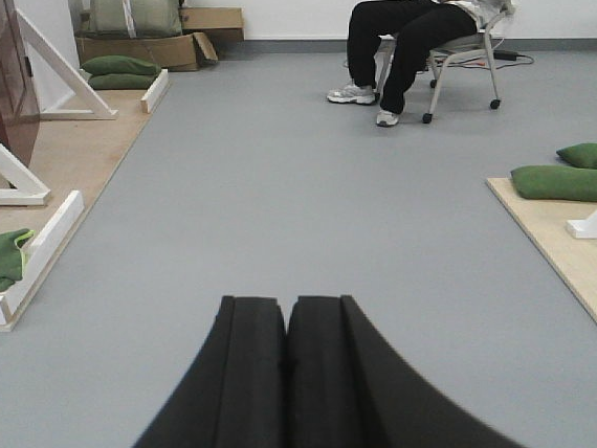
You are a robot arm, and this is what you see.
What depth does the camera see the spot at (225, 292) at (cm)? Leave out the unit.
151

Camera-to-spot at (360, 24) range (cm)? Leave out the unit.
286

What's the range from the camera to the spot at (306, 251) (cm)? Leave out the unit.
175

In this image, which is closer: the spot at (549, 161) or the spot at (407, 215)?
spot at (407, 215)

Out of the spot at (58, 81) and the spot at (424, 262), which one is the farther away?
spot at (58, 81)

